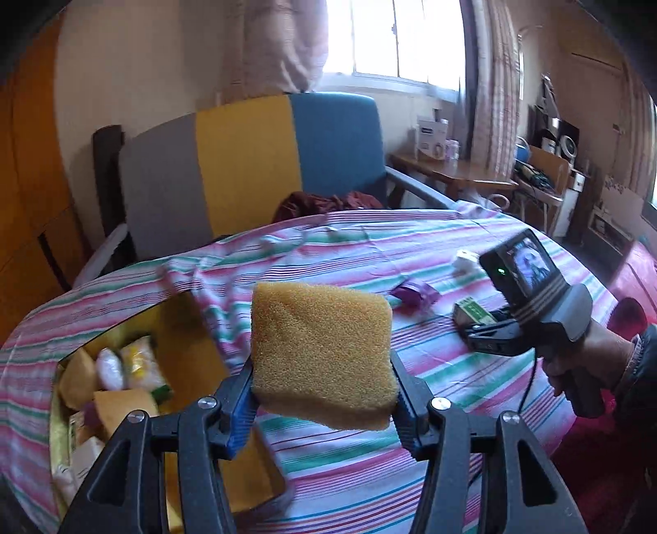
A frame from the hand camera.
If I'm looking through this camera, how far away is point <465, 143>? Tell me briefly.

That's 122.8 cm.

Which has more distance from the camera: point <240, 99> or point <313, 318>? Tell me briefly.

I think point <240, 99>.

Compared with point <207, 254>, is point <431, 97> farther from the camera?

yes

